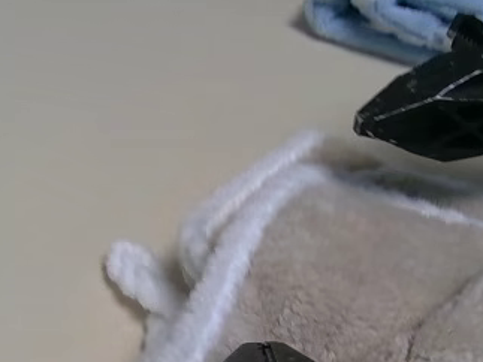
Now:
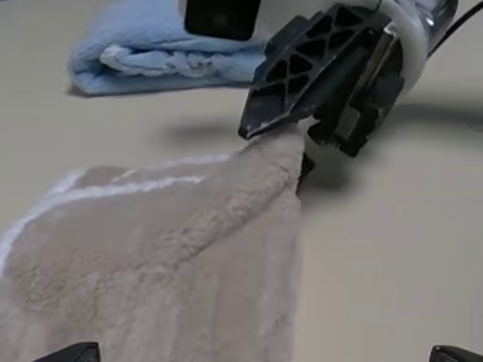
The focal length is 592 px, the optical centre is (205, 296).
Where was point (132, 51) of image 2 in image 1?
[397, 2]
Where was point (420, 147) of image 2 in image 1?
out of view
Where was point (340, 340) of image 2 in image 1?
out of view
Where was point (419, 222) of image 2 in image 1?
out of view
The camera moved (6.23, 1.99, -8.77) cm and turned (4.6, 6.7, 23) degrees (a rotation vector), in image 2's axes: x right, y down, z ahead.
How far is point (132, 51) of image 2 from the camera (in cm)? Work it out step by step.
Match in image 1: (397, 2)
Lens distortion: small
With the camera's turn undone = (397, 2) rotated by (-4.6, -6.7, -23) degrees = (207, 28)
Parallax in x = 207 - 132 = 75 px
Pixels from centre = 207 - 205 = 2 px
Depth = (focal length × move right - pixels from centre × move ahead) / parallax = (592 × 6.23 - 2 × (-8.77)) / 75 = (3688.16 - (-17.54)) / 75 = 3705.7 / 75 = 49.4 cm
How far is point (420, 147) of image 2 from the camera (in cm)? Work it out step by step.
Match in image 1: out of view, so can't triangulate
Depth by eye ≈ 38.3 cm
